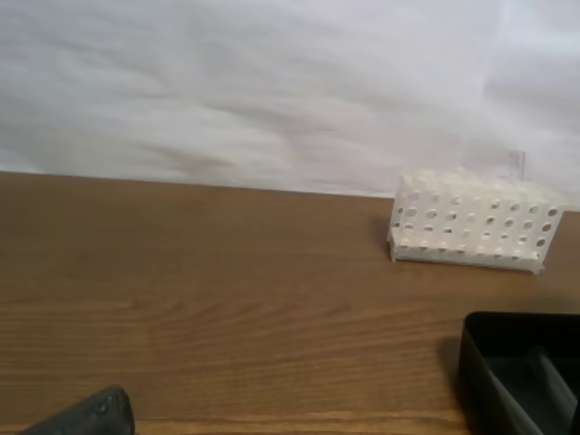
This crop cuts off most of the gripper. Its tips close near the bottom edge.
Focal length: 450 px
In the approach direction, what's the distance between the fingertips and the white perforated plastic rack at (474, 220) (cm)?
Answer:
38.8cm
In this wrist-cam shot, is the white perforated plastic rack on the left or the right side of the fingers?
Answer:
right
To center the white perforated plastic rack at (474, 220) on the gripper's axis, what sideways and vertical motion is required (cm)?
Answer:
right: 11.1cm; down: 11.7cm
